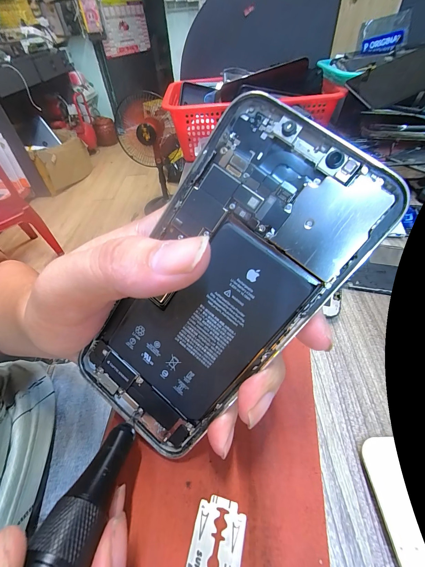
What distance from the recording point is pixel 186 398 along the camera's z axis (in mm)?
124

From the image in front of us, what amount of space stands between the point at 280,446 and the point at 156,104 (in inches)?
58.69

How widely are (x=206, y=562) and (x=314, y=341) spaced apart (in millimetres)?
103

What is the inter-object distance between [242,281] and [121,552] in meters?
0.10

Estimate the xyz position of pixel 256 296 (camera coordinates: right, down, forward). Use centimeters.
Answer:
(1.9, 0.6, 10.7)

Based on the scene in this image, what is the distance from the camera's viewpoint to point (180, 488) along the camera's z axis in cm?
12.2

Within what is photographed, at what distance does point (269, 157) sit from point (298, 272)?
0.157 feet

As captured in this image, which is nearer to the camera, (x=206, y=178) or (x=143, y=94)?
(x=206, y=178)

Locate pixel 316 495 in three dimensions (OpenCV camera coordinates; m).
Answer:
(0.049, 0.099, 0.117)

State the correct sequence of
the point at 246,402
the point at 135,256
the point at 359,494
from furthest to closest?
1. the point at 359,494
2. the point at 246,402
3. the point at 135,256

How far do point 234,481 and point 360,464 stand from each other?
0.09m

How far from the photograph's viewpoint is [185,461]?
129 millimetres

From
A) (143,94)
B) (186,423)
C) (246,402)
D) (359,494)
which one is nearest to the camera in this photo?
(246,402)

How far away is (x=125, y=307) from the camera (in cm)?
12.8

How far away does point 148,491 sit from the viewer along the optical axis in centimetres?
12.2

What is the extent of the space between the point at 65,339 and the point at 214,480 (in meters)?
0.10

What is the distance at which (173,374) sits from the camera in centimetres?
12.4

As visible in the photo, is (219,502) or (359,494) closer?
(219,502)

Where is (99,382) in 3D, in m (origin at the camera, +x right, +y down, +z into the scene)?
(-0.063, 0.055, 0.139)

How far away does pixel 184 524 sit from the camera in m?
0.11

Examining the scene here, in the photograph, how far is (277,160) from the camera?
101 mm

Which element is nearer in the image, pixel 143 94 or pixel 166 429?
pixel 166 429

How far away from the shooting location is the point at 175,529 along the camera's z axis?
0.11 meters
